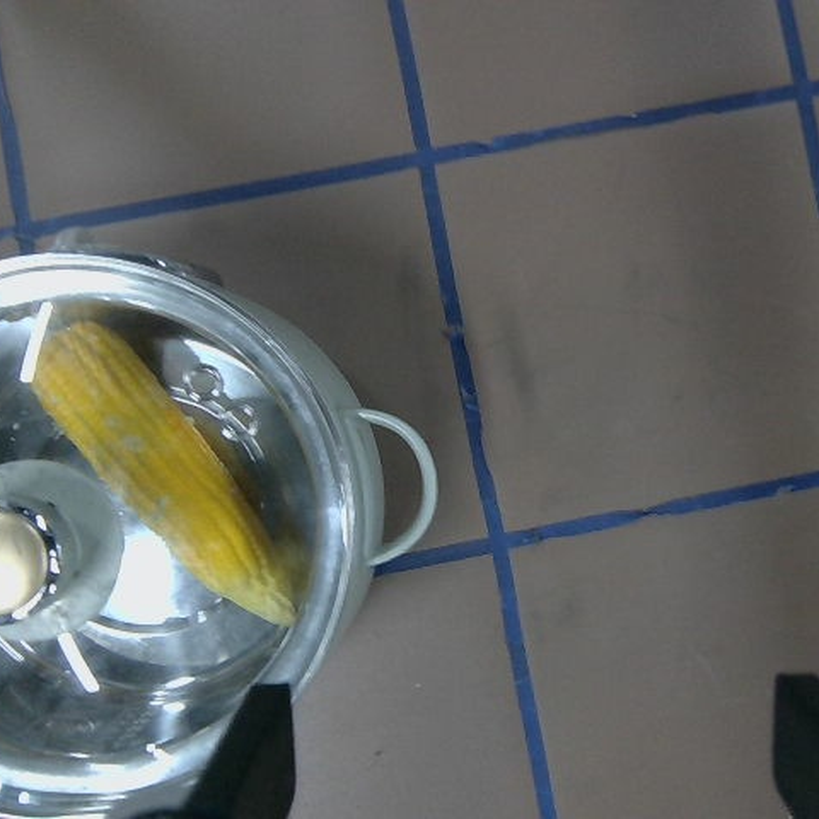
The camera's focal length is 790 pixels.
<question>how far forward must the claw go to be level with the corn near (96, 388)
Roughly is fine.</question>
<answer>22 centimeters.</answer>
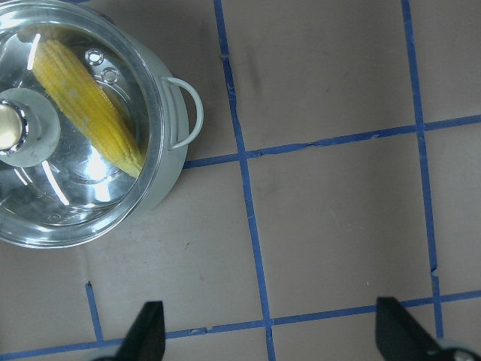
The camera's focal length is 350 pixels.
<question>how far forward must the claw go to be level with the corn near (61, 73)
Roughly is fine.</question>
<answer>23 centimeters.</answer>
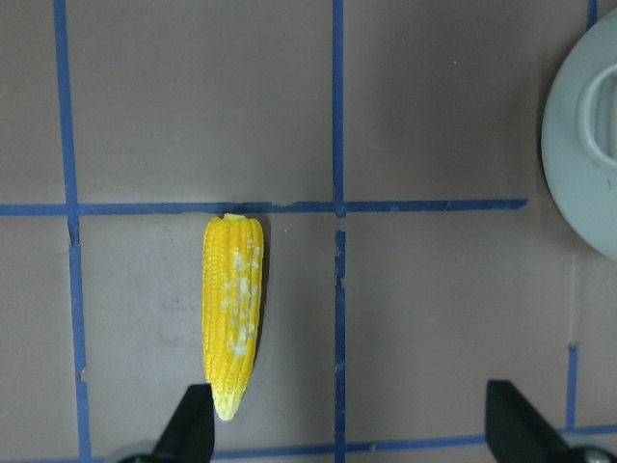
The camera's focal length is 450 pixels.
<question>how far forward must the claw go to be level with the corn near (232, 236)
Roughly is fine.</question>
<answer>22 centimeters.</answer>
